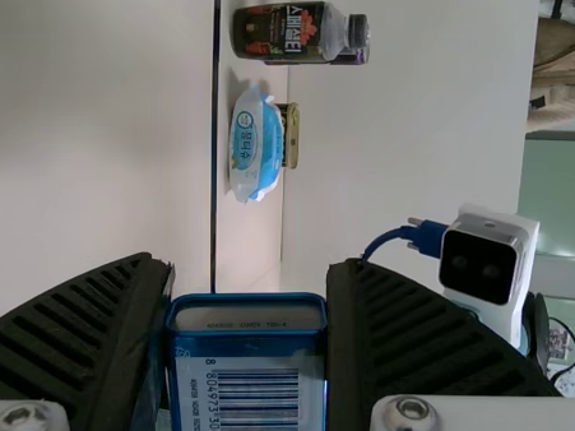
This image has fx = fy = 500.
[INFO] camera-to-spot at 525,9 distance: 75.4cm
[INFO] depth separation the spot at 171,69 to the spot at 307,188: 39.6cm
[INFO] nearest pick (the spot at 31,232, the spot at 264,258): The spot at 31,232
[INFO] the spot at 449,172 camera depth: 82.0cm
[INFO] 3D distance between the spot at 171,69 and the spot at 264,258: 40.7cm
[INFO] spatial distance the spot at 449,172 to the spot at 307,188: 24.1cm
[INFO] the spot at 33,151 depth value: 33.3cm
